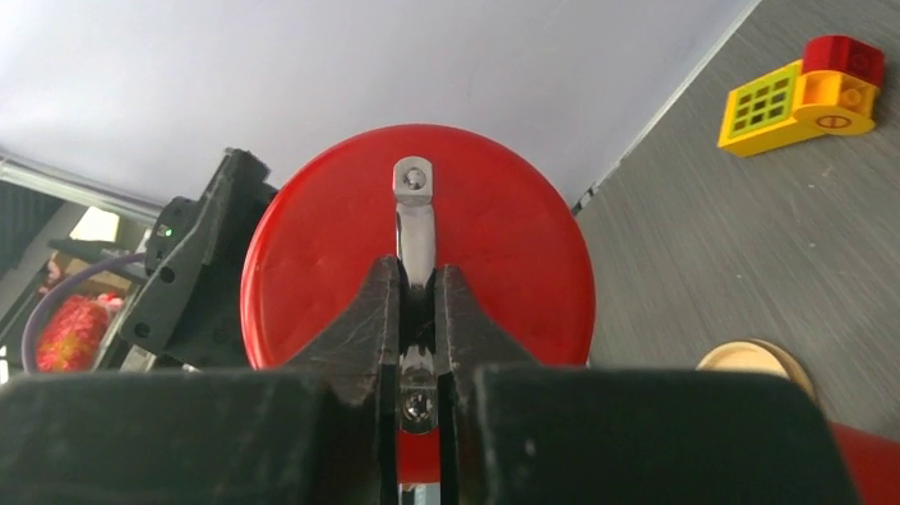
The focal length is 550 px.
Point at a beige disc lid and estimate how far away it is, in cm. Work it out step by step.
Location: (748, 355)
Edge pixels: (712, 350), (807, 375)
Span in the image = √((807 − 712)² + (375 − 350)²) = 98 px
Real span ≈ 7.9 cm
Depth = focal length × real span / span in the image = 550 × 7.9 / 98 = 44.3 cm
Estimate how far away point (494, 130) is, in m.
0.836
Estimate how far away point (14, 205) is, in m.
3.578
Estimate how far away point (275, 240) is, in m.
0.159
